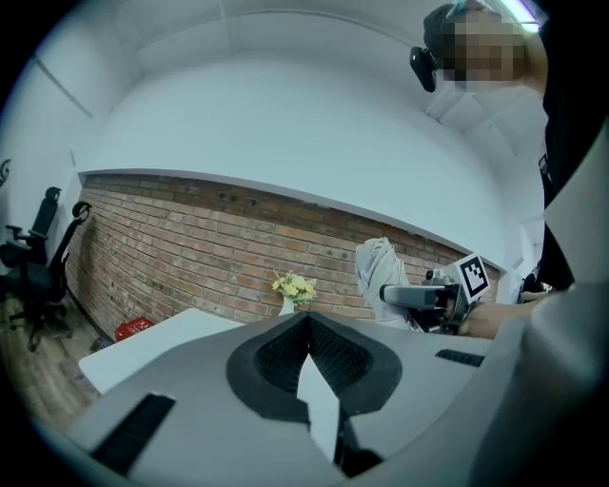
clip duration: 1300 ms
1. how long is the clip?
1300 ms
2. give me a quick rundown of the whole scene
A fisheye view past a gripper's dark jaws shows a white table in a room with a brick and white wall. A person on the right, face pixelated, has a second gripper device with a black-and-white marker holding a pale cloth. Yellow flowers stand in the middle, with black office chairs off to the left.
3. Checking: how far is the point @ [378, 271] from point [193, 218]?
86.5 cm
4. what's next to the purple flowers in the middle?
They're yellow, not purple; the pale cloth is to their right.
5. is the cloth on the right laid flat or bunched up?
Bunched up
